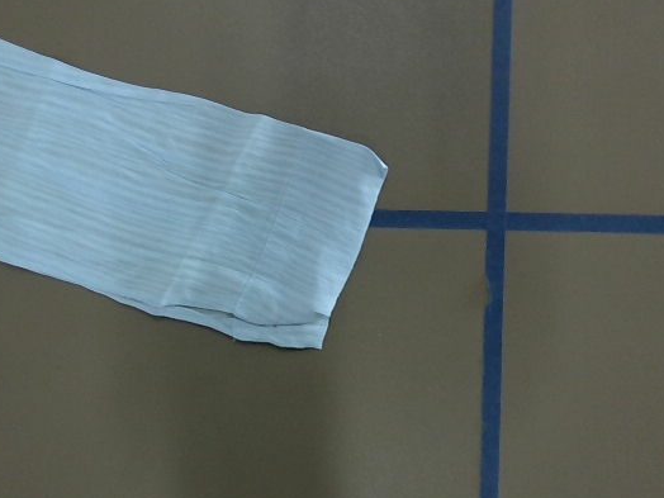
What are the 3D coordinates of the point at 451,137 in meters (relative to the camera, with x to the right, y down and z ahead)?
(0.064, -0.060, 0.318)

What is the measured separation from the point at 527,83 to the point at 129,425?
28.5 centimetres

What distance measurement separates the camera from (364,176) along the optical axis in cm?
31.4

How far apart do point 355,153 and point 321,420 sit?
5.68 inches

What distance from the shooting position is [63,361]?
0.320 metres

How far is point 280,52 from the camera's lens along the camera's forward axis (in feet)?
1.056

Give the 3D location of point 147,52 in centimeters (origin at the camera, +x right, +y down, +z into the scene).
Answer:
(-10.3, -11.0, 32.4)

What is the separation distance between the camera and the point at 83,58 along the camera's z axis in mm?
326

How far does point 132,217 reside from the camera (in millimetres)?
318

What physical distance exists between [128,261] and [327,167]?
120 mm

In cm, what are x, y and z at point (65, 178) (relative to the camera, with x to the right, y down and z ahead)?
(-14.8, -4.0, 32.0)

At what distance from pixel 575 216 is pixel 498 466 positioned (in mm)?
138

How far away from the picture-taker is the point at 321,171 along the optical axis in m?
0.314

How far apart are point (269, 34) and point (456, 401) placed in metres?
0.223

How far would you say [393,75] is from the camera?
1.049 ft

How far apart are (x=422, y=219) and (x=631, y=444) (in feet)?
0.523

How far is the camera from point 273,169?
1.033 feet

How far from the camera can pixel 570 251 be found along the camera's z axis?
31.5 centimetres
